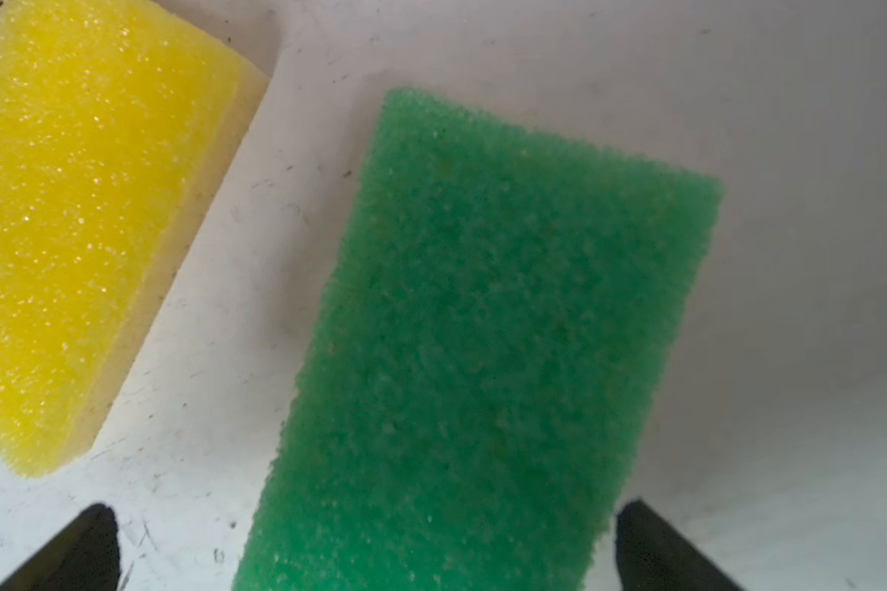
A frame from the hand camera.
<question>If the robot kept only the right half of the image, would the yellow sponge at x=106, y=108 still be visible?</question>
<answer>No</answer>
<question>Is pulling the green sponge at x=523, y=247 to the right in the photo a way to move it away from the yellow sponge at x=106, y=108?</question>
<answer>Yes</answer>
